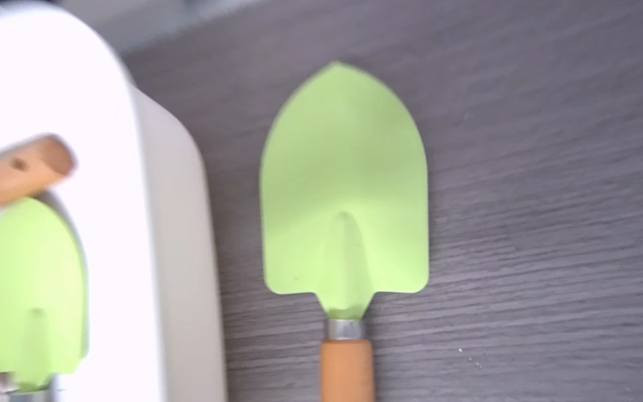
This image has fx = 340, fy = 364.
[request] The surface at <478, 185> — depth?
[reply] 6.0 in.
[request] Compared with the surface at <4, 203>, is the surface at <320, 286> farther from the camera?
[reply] No.
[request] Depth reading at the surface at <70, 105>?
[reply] 6.4 in.
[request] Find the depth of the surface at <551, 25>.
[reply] 6.2 in.
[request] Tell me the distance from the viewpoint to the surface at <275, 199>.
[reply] 6.3 in.
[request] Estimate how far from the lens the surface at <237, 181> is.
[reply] 6.9 in.
